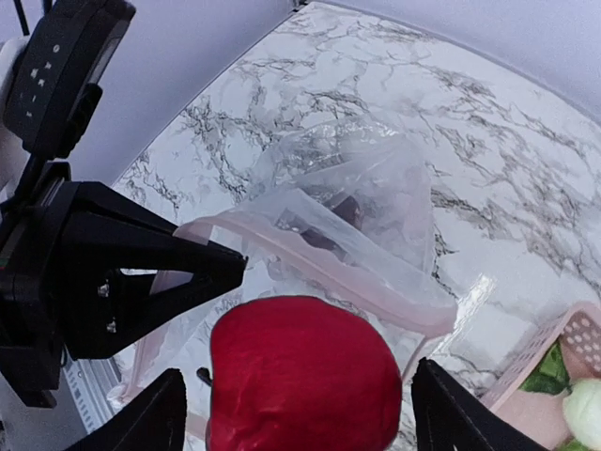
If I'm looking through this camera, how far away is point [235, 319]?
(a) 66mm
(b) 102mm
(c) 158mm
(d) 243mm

(b)

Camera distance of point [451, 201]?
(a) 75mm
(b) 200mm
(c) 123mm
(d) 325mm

(d)

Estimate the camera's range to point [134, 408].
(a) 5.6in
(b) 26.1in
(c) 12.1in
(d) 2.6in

(d)

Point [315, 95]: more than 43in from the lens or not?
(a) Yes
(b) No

(b)

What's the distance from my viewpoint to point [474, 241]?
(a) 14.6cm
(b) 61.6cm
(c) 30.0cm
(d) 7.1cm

(c)

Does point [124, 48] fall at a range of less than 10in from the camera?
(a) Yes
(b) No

(b)

